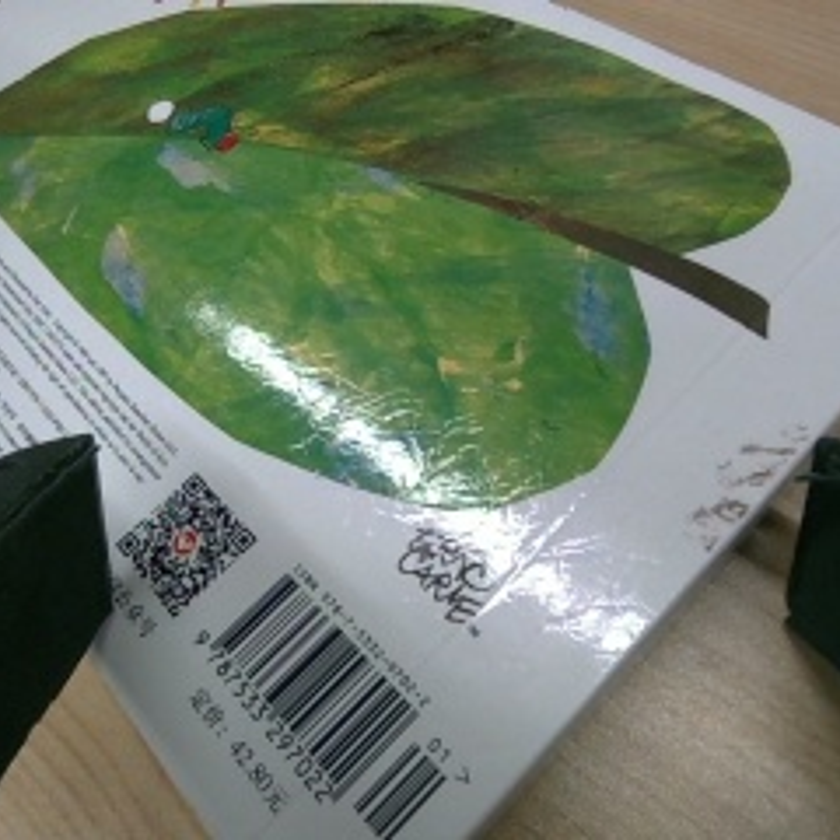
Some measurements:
If the QR code gets towed away from the middle of the image, which side goes last, left or right? right
If the image were displayed upside down on a monitor, which of the QR code or the book would a viewer see further up the screen? the QR code
Which way should the wrist shift in the image, right or left, to go from hovering above the QR code to hovering above the book? right
Suppose the wrist-camera picture is spun 180 degrees. Of the barcode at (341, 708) or the book, which ends up closer to the image's bottom? the book
